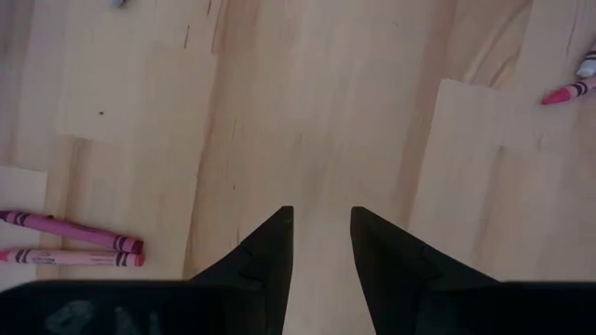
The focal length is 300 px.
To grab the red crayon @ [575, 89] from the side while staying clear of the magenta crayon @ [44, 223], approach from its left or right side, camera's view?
Right.
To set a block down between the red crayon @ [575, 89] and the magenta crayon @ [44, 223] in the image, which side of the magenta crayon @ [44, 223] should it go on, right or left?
Right.
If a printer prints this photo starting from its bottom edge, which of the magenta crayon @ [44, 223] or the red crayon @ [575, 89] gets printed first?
The magenta crayon.
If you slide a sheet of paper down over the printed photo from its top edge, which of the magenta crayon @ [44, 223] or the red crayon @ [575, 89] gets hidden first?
The red crayon.
